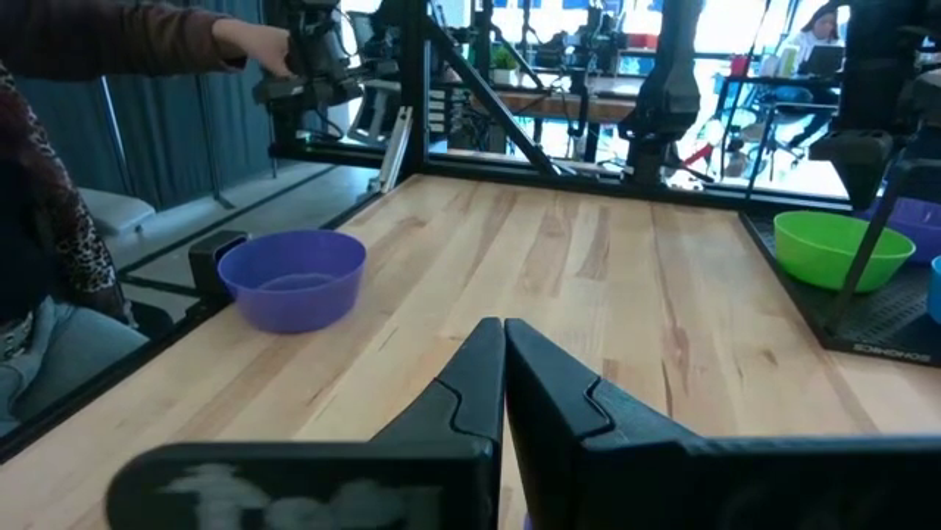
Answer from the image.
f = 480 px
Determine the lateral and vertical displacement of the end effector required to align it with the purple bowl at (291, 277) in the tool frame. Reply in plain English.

The sideways and vertical offset from the gripper's axis to the purple bowl at (291, 277) is 179 mm to the left and 116 mm down.

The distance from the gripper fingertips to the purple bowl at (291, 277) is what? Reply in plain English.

The gap between the jaw tips and the purple bowl at (291, 277) is about 386 mm.

